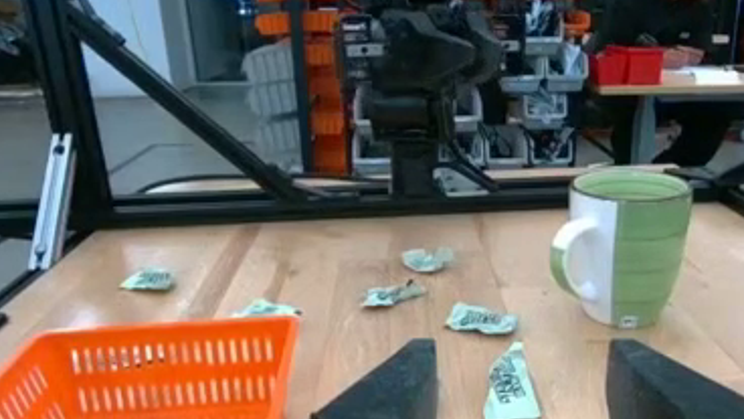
Query: Splitting the image down the middle and listing items per half, on which half's list, left or right, does the green-and-white mug not appear?
Result: Left.
Query: Which way should the green-and-white mug be pushed to move it toward the nearest side edge of the photo, right or left?
Result: Right.
